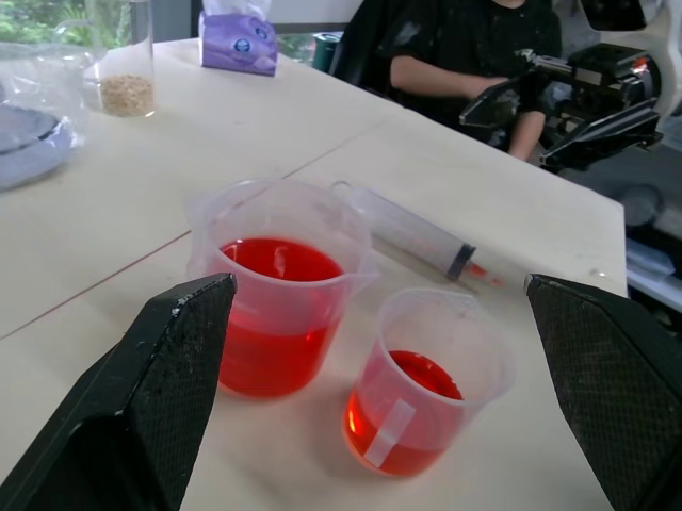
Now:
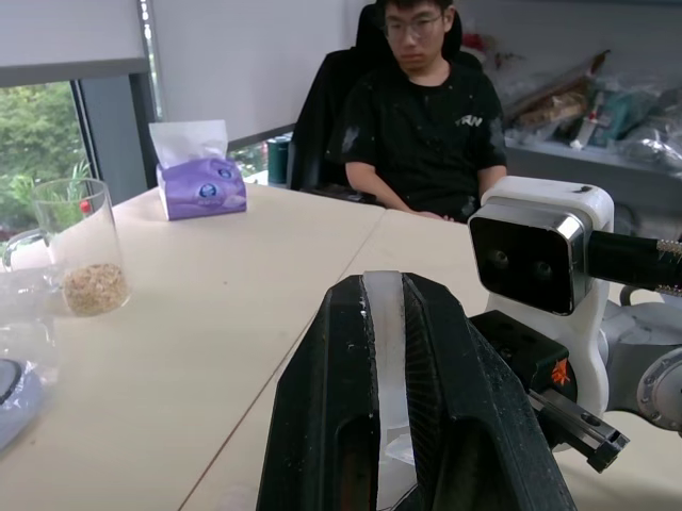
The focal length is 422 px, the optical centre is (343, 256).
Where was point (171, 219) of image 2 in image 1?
[204, 65]
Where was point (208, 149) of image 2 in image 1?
[250, 6]
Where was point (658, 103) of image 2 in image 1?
out of view
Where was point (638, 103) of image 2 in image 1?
out of view
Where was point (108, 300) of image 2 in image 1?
[135, 106]
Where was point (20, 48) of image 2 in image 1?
out of view
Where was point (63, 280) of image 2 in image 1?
[101, 79]
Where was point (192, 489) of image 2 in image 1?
[171, 236]
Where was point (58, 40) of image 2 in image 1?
out of view
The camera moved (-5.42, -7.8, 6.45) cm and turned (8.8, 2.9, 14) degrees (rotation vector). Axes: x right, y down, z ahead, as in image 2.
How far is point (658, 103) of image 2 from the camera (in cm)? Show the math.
In image 1: out of view, so can't triangulate
Estimated depth ≈ 134.3 cm
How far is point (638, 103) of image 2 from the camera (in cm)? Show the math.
In image 1: out of view, so can't triangulate
Estimated depth ≈ 134.7 cm
